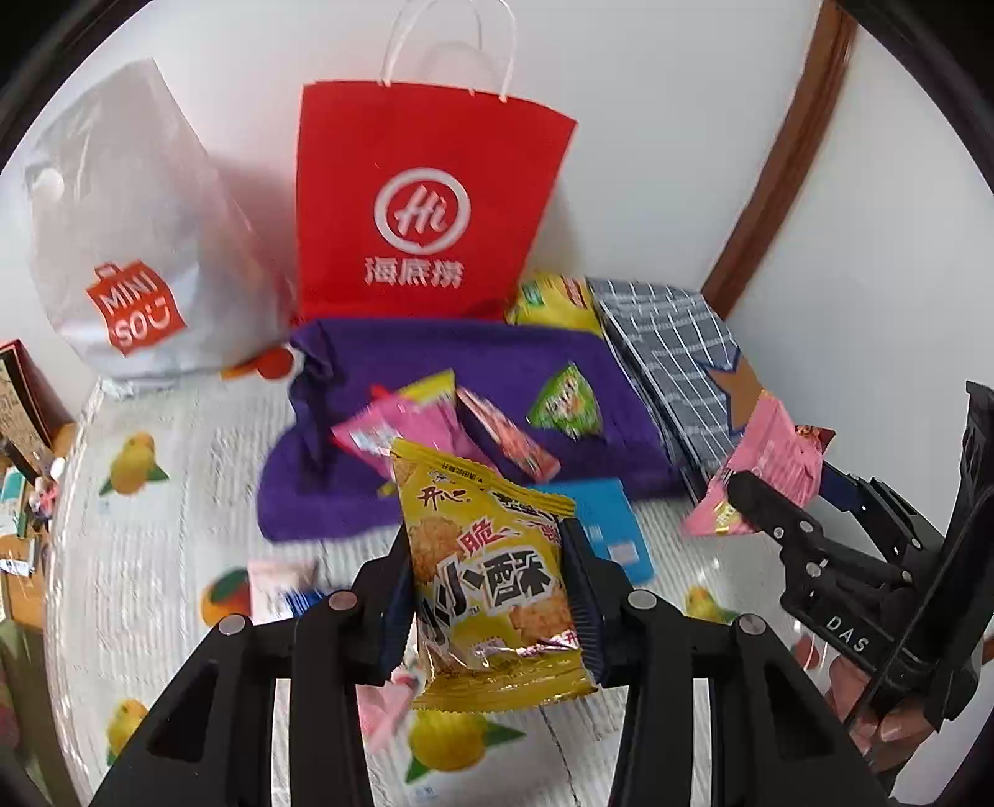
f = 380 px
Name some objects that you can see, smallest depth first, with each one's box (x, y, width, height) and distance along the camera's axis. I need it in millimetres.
- blue packet: [285, 589, 43, 28]; 197 mm
- purple cloth: [257, 318, 426, 223]; 249 mm
- blue packet: [536, 479, 118, 106]; 262 mm
- red paper bag: [297, 81, 279, 241]; 285 mm
- green snack packet: [527, 363, 76, 77]; 354 mm
- gray checkered cloth bag: [588, 279, 153, 216]; 495 mm

